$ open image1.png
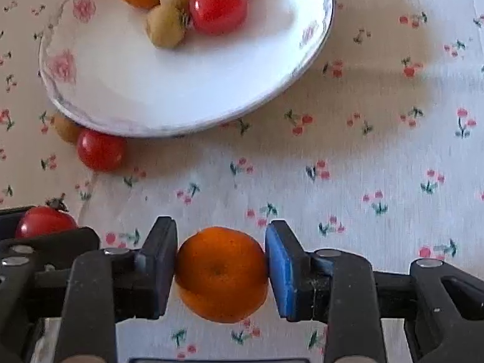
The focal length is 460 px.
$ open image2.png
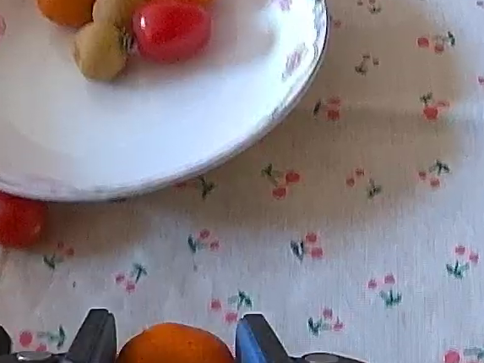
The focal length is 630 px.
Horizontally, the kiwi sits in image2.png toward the left.
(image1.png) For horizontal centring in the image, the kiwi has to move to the right.
